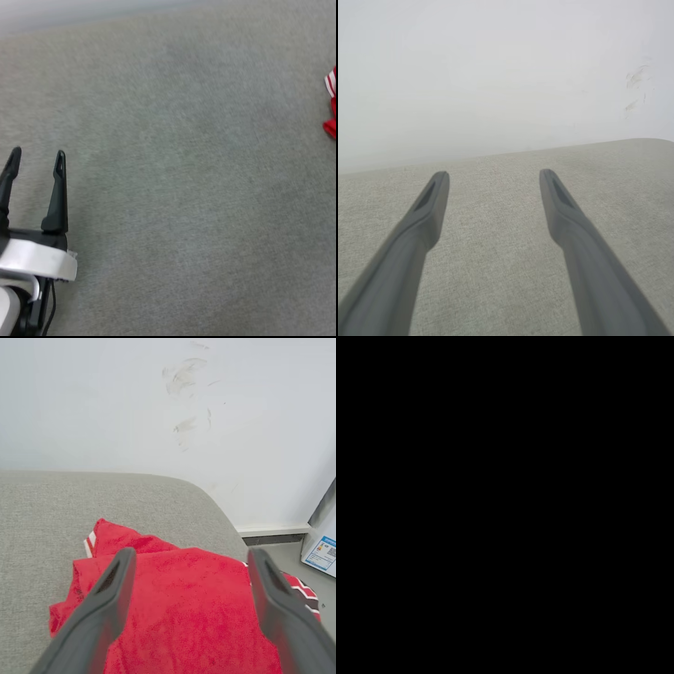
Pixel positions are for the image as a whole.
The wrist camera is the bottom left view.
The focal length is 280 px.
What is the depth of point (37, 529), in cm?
28.2
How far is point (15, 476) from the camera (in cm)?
36.0
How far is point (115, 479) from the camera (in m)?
0.418
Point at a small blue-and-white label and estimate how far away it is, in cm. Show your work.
Location: (325, 552)
Endpoints: (316, 566), (335, 540)
Size in the image = √((335 - 316)² + (566 - 540)²) = 32 px
Actual size ≈ 9.9 cm
Depth = focal length × actual size / size in the image = 280 × 9.9 / 32 = 86.6 cm
